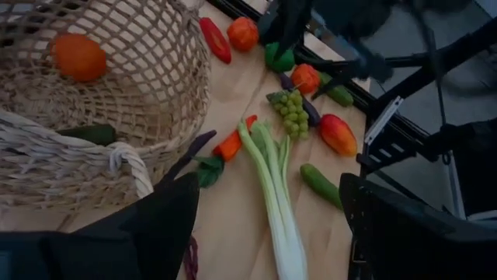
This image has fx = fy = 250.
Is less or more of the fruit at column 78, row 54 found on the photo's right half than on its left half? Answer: less
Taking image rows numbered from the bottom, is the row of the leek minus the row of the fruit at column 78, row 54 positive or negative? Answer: negative
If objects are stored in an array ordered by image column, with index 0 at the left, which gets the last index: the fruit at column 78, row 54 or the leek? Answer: the leek
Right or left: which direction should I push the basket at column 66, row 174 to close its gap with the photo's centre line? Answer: right
